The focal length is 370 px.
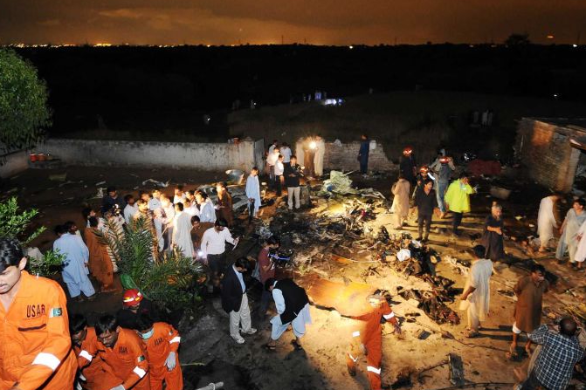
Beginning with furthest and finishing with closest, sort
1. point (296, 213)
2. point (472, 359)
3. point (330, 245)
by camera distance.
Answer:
point (296, 213)
point (330, 245)
point (472, 359)

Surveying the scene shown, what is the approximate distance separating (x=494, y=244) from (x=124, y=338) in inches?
261

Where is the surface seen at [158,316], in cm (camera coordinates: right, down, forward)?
(-233, 211, 693)

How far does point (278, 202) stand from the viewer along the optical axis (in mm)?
12623

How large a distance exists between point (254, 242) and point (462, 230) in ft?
18.9

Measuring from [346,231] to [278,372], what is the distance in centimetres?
505

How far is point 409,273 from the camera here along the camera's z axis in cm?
841

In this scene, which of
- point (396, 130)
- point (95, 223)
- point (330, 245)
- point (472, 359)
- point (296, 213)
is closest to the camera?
point (472, 359)

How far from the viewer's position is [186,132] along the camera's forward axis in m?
24.0

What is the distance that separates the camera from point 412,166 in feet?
39.7

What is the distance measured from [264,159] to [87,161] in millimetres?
8103

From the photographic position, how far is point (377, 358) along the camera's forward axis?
5381 mm

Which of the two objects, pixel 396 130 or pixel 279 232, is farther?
pixel 396 130

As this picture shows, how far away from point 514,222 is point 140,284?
33.0 ft

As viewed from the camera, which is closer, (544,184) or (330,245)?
(330,245)

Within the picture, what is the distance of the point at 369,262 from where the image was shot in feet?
29.6

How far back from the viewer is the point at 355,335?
17.4 feet

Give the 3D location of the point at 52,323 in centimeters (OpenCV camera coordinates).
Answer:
(-202, 107, 341)

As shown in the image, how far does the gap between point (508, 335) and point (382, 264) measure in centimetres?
298

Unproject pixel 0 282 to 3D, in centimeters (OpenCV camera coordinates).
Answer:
(-228, 67, 316)

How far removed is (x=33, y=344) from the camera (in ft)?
11.5

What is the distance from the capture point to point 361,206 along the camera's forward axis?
39.2 feet

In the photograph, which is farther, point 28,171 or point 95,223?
point 28,171
